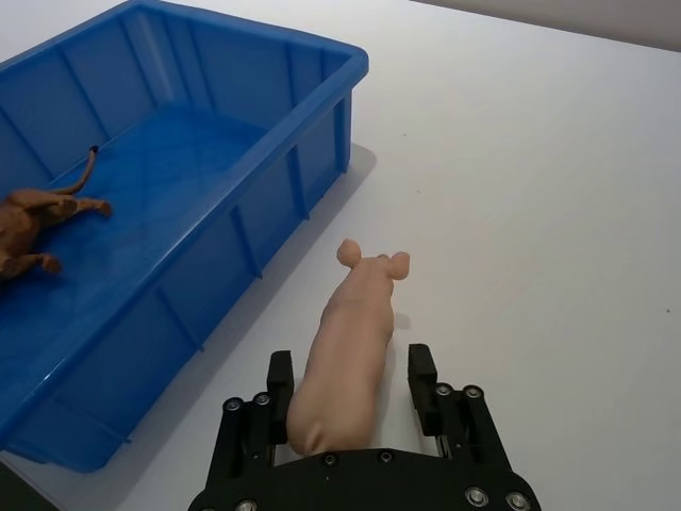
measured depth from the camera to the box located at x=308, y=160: 221 millimetres
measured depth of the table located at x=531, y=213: 249 millimetres
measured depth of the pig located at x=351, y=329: 161 millimetres
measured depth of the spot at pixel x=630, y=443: 170 millimetres
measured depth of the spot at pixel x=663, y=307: 208 millimetres
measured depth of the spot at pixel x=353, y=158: 284 millimetres
